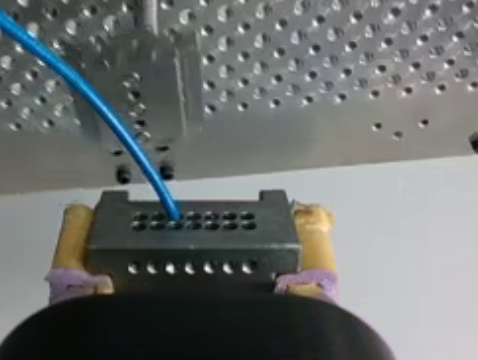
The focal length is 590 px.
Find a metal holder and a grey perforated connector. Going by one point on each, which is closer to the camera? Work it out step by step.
Metal holder: pixel (149, 88), depth ≈ 34.6 cm
Grey perforated connector: pixel (182, 266), depth ≈ 11.2 cm
Depths: 11.2 < 34.6
Closer to the camera: grey perforated connector
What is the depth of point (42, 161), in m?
0.39
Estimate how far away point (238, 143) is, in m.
0.39
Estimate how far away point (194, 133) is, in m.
0.38
